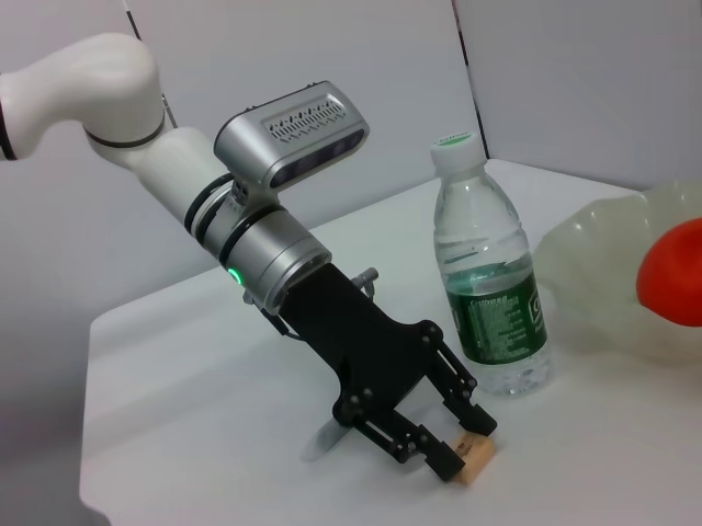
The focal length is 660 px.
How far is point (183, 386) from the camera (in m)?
0.608
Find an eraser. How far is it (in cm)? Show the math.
Pixel: (474, 454)
Endpoints: (471, 484), (478, 434)
Size in pixels = √((478 − 471)² + (484 − 434)²) = 50 px
True size ≈ 3.2 cm
Distance = focal length × true size / size in pixels = 660 × 3.2 / 50 = 42.2 cm
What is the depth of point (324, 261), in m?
0.406
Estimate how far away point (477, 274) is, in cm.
42.2
